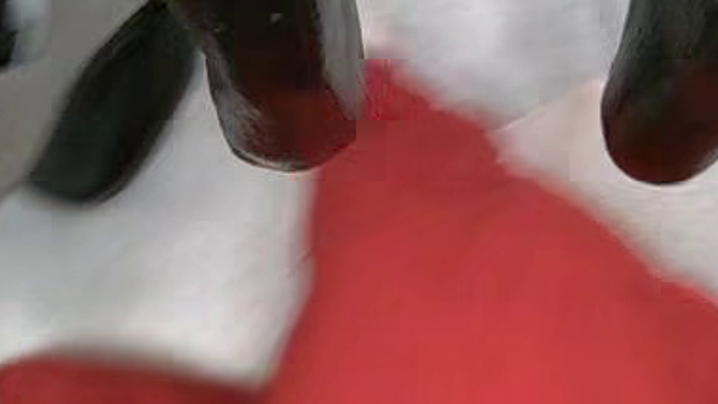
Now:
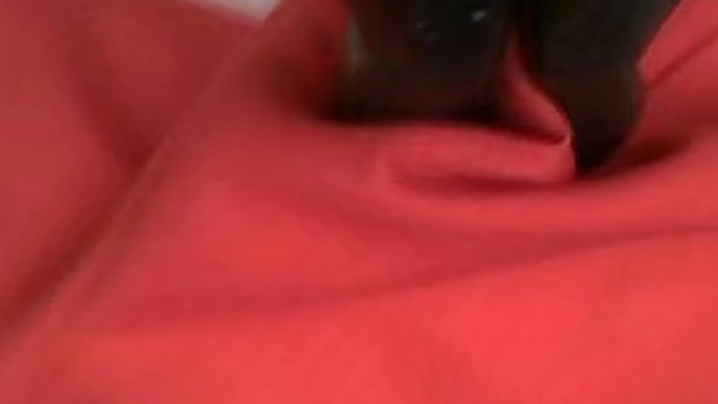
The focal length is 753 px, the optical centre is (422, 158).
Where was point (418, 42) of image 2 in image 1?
on the gripper
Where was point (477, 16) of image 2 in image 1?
on the gripper
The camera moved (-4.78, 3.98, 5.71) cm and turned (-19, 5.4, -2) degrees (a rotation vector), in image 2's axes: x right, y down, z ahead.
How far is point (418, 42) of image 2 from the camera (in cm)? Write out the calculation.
Same point in image 1: it moves with the camera, so can't triangulate
Depth by eye ≈ 6.4 cm
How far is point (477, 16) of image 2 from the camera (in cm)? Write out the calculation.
Same point in image 1: it moves with the camera, so can't triangulate
Depth by eye ≈ 6.1 cm
